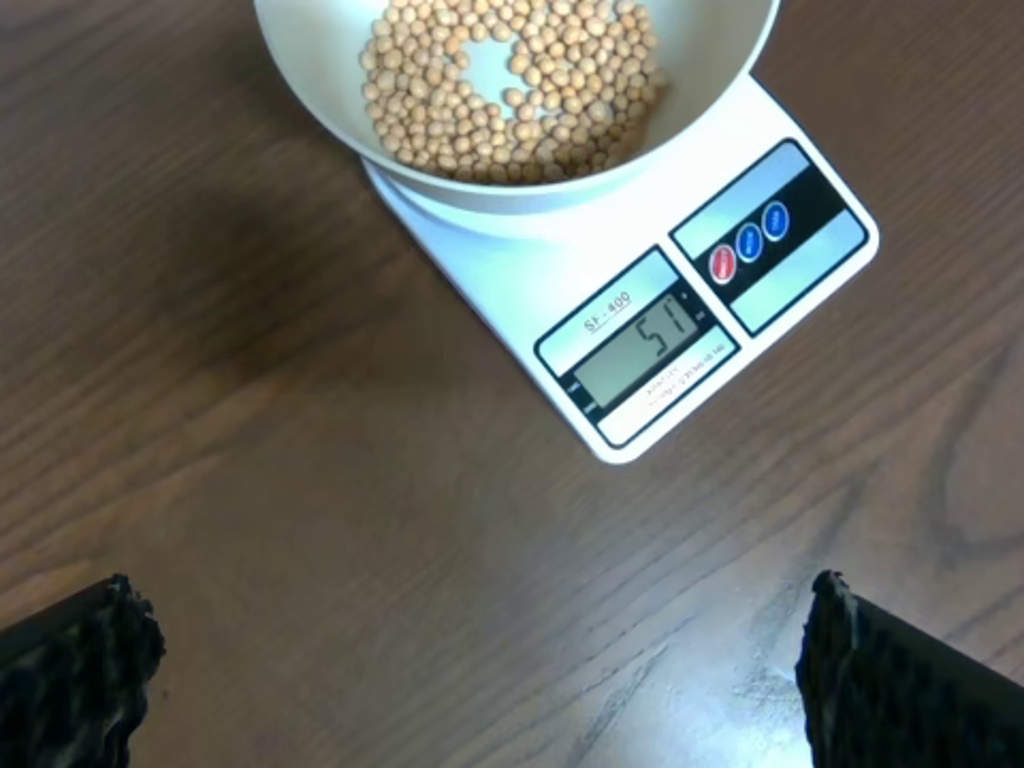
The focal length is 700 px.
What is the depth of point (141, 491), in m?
0.301
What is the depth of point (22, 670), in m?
0.072
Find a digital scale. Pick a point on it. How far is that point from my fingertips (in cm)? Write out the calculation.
Where the fingertips would meet: pixel (477, 629), depth ≈ 9.5 cm
Digital scale: pixel (636, 289), depth ≈ 28.6 cm
Forward = object depth - fingertip depth = 28.6 - 9.5 = 19.1 cm
Right of the fingertips ≈ 6.4 cm
Down from the fingertips ≈ -7.3 cm
Straight-line distance = √(forward² + right² + down²) = √(19.1² + 6.4² + (-7.3)²) = 21.4 cm
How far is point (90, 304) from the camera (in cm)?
31.3
